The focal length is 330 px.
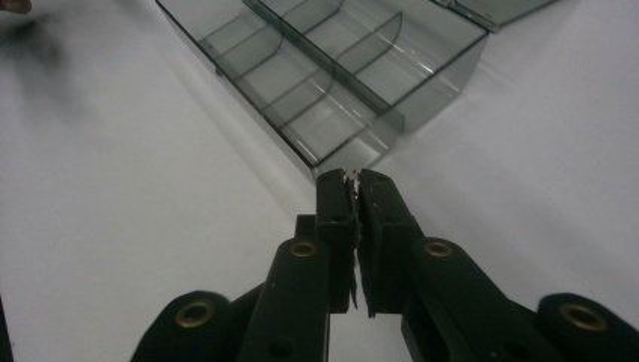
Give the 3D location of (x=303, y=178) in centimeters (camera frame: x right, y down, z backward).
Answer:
(-0.9, -0.1, -20.1)

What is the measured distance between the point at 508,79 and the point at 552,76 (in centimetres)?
2.6

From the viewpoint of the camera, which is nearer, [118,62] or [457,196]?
[457,196]

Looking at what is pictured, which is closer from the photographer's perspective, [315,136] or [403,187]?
[403,187]

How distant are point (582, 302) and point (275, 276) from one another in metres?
0.055

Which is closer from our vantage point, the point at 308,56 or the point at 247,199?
the point at 247,199

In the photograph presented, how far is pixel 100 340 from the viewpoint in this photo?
0.583ft

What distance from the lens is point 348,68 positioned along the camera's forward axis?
224 millimetres

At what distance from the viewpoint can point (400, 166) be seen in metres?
0.196

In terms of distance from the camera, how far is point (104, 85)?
263mm

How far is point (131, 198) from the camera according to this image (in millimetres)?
213

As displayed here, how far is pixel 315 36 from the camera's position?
249mm

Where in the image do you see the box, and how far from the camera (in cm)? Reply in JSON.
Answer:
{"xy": [324, 68], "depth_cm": 22.7}

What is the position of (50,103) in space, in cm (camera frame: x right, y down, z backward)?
(-21.8, -6.3, -26.4)

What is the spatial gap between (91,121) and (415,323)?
27.5 cm

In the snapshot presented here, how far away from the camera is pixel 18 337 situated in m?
0.185

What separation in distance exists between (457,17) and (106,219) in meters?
0.246

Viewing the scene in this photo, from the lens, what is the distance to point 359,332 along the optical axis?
161 millimetres
